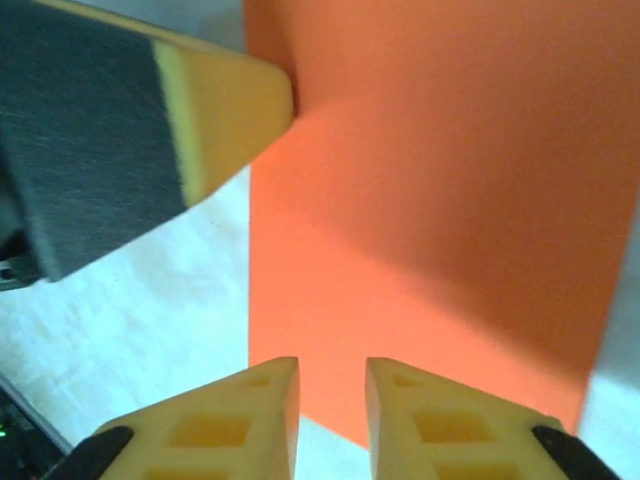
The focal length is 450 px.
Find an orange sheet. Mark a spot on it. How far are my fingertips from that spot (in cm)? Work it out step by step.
Where the fingertips would meet: at (333, 379), depth ≈ 9.3 cm
Orange sheet: at (443, 198), depth ≈ 10.4 cm
Forward = object depth − fingertip depth = 10.4 − 9.3 = 1.1 cm
Right of the fingertips ≈ 2.5 cm
Down from the fingertips ≈ -3.8 cm
Total distance = √(forward² + right² + down²) = √(1.1² + 2.5² + (-3.8)²) = 4.7 cm
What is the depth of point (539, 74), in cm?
8.5
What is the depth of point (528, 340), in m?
0.101
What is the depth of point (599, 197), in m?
0.085
